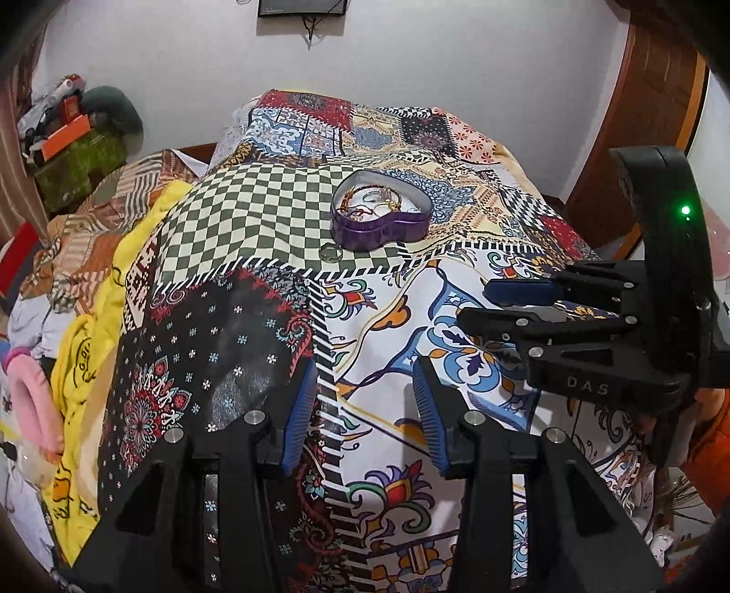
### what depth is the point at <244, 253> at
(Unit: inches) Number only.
8.4

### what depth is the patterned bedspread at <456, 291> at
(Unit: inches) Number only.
7.6

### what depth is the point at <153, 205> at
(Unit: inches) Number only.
24.3

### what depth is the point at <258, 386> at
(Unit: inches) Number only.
5.9

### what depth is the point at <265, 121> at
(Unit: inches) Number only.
18.2

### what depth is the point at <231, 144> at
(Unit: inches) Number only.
18.2

